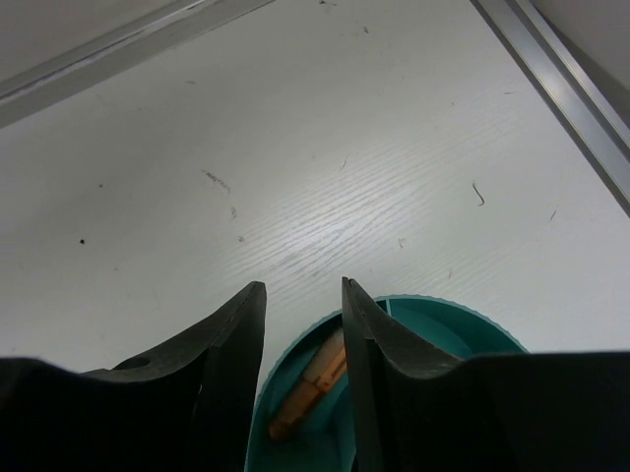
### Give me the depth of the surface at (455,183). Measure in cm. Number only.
29.5

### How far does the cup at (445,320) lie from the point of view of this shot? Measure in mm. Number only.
205

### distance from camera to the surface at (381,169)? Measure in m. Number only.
0.297

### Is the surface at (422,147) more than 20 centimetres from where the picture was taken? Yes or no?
yes

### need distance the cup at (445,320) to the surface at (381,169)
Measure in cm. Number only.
13.4

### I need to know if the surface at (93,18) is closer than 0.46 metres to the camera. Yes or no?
yes

